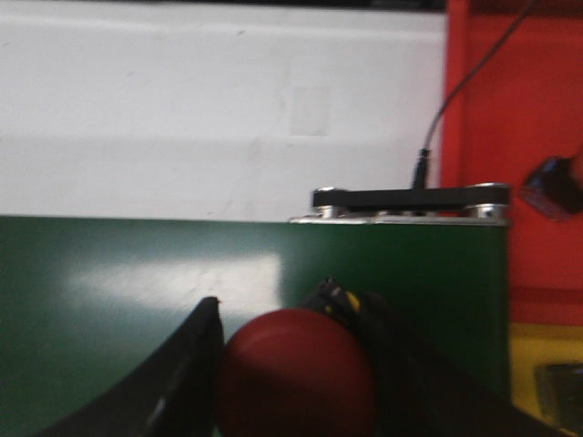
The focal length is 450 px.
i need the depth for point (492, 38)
35.3 cm
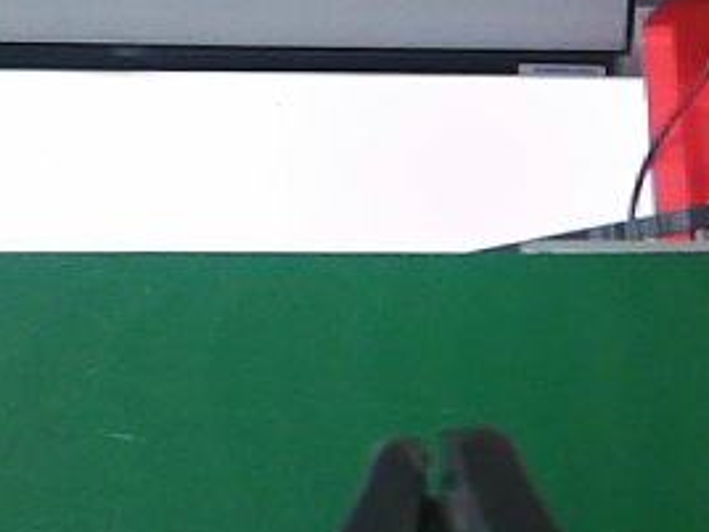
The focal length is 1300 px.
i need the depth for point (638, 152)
52.6 cm
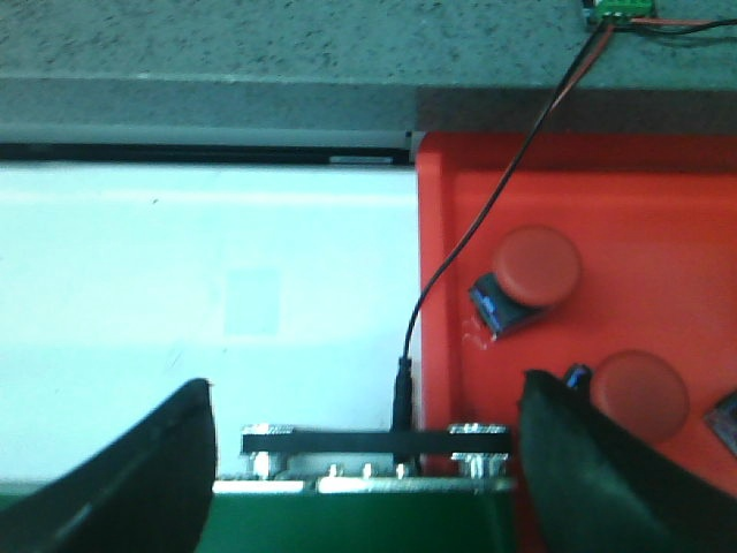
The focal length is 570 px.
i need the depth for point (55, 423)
30.2 cm
